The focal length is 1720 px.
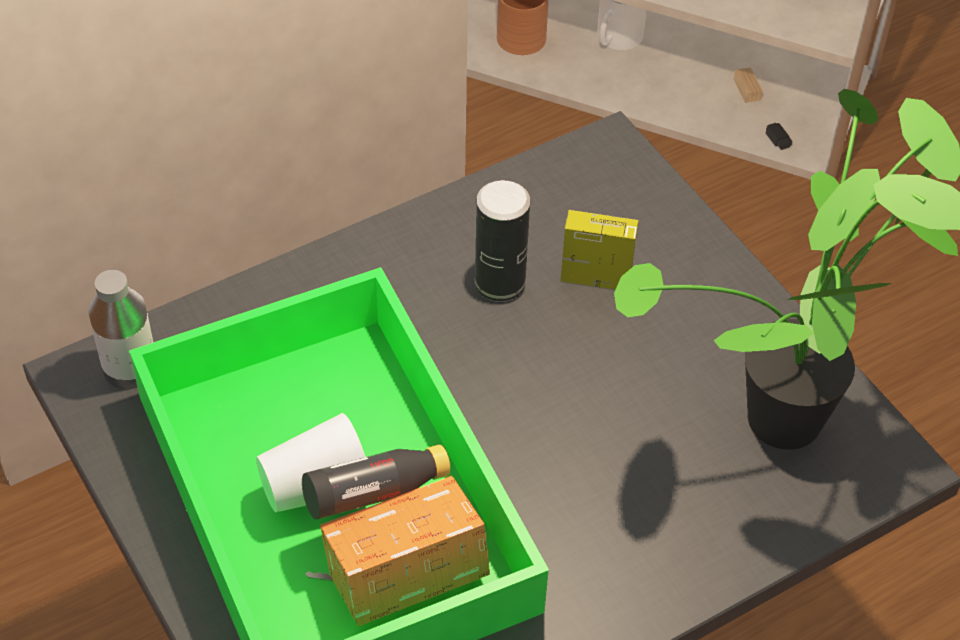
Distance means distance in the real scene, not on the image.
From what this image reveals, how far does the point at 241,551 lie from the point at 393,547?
16.9 cm

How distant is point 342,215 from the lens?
7.920ft

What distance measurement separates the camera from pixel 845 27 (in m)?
2.672

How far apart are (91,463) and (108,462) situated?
0.016 m

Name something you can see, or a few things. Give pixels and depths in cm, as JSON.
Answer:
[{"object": "cup", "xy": [304, 458], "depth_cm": 157.3}]

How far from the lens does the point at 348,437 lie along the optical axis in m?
1.582

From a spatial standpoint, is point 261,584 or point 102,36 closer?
point 261,584

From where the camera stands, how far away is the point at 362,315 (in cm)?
174.5

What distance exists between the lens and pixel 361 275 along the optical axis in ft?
5.609

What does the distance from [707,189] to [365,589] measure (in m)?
1.477

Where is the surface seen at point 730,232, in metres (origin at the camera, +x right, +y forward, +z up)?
(0.270, 1.856, 0.094)

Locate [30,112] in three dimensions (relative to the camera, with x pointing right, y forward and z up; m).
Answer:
(-0.517, 1.981, 0.239)

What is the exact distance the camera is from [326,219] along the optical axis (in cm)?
240.1

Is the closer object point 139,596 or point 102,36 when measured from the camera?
point 102,36

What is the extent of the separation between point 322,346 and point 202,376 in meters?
0.125

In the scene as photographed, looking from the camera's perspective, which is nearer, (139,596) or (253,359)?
(253,359)

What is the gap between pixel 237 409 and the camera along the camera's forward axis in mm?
1693

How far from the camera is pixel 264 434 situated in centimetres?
167.4
